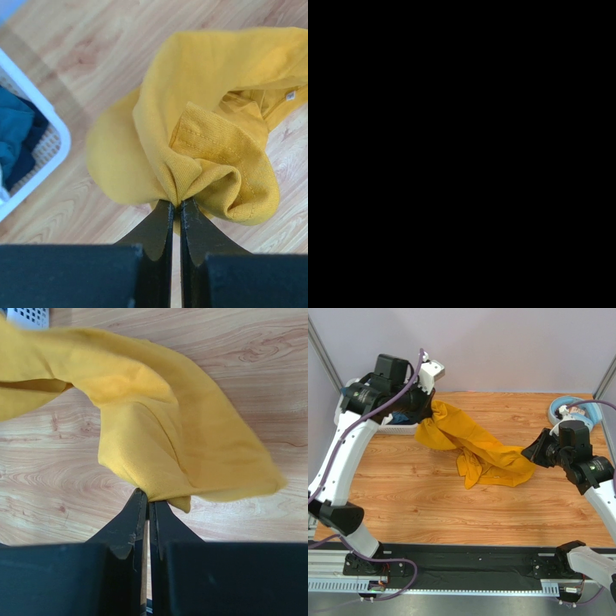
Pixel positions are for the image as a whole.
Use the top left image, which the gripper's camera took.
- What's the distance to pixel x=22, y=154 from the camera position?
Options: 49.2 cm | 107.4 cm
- 49.2 cm
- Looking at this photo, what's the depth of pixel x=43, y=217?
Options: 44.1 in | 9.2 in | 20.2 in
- 20.2 in
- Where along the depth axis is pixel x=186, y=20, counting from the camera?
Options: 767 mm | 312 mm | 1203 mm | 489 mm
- 489 mm
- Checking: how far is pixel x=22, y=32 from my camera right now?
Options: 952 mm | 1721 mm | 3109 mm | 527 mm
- 527 mm
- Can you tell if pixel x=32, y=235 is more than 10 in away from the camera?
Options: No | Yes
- Yes
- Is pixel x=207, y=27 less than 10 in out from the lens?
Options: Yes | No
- No
